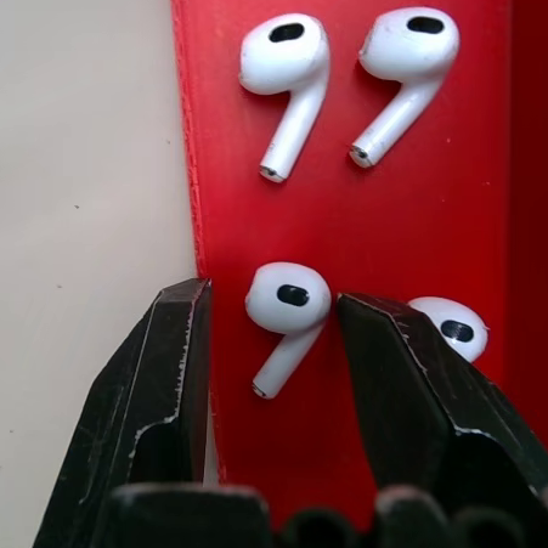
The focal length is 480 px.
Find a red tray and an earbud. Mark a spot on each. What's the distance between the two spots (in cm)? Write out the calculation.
Red tray: at (344, 226), depth ≈ 10.6 cm
Earbud: at (284, 312), depth ≈ 9.6 cm
Offset across the image ≈ 2.3 cm
Depth offset = 10.6 - 9.6 = 1.0 cm
Straight-line distance = √(offset across the image² + depth offset²) = √(2.3² + 1.0²) = 2.5 cm
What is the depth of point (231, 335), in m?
0.11
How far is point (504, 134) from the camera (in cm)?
10.3
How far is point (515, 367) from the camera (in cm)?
10.4
